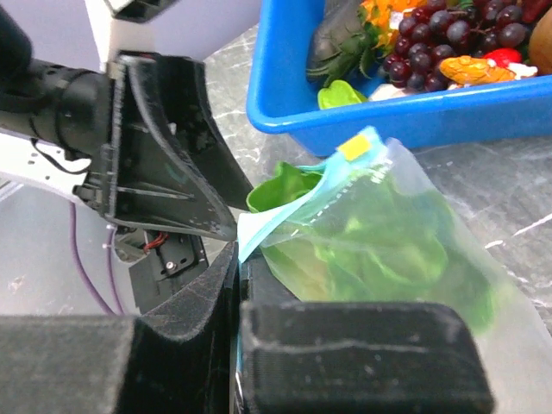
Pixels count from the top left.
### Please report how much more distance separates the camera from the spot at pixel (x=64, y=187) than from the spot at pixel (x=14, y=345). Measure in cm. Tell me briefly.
39.0 cm behind.

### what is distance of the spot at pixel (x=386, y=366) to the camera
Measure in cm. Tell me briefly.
I'd estimate 3.1 cm.

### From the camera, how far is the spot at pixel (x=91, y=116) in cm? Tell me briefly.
About 23.2 cm.

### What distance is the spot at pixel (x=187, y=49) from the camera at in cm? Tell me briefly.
It's about 66.0 cm away.

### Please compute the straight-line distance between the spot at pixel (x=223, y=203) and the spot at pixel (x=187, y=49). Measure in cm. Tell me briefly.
They're about 52.6 cm apart.

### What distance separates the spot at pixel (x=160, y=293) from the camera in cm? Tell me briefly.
51.3 cm from the camera.

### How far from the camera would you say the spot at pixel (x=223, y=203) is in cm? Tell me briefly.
Estimated at 23.3 cm.

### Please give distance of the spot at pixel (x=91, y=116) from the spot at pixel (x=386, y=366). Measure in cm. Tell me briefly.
Roughly 24.8 cm.

